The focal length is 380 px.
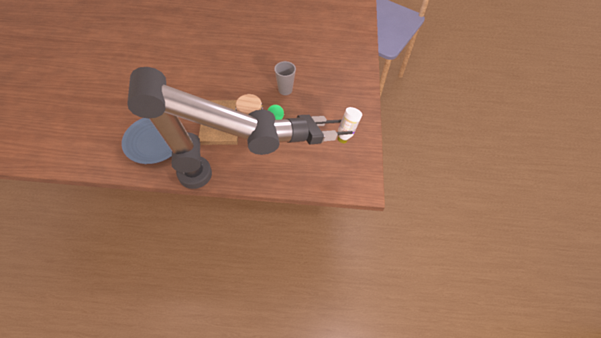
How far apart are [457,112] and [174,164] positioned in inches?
74.35

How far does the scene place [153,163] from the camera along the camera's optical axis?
115.6cm

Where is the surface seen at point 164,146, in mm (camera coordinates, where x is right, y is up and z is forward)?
(-437, 72, 1210)

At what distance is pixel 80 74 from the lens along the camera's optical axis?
1.371m

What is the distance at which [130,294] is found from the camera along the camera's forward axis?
1.710m

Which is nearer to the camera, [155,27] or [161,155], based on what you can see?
[161,155]

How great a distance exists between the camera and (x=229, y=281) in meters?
1.753

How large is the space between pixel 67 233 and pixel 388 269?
158.0 cm

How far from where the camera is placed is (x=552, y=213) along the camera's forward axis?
198.2 centimetres

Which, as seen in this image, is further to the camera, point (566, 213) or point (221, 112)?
point (566, 213)

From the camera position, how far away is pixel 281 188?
114.6 centimetres

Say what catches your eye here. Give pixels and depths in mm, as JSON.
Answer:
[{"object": "ball", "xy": [276, 111], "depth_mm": 1235}, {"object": "cup", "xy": [285, 81], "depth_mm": 1276}, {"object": "bottle", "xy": [349, 123], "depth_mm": 1043}, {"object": "plate", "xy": [145, 143], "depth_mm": 1215}]

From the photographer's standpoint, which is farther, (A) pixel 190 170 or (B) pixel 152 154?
(B) pixel 152 154

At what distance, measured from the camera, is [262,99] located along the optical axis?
1331 mm

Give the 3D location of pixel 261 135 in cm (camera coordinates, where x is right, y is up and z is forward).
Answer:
(-9.2, 7.9, 89.6)

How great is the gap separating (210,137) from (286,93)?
1.044ft

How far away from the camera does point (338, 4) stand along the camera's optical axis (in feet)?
5.343

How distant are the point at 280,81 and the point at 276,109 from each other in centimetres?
11.4
